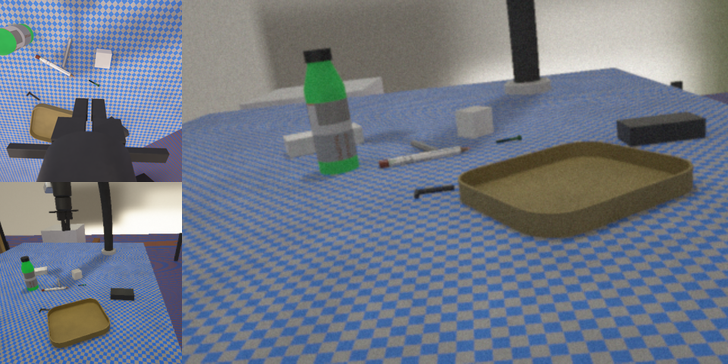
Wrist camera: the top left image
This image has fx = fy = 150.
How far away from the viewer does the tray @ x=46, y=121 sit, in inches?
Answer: 18.5 in
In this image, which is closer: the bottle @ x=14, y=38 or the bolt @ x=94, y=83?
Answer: the bottle
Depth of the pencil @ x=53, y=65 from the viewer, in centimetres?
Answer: 36.7 cm
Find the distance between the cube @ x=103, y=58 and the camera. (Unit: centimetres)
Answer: 32.4 cm
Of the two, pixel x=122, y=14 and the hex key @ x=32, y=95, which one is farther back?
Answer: the hex key @ x=32, y=95
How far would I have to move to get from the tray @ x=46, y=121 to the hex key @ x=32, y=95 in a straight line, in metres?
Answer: 0.099 m
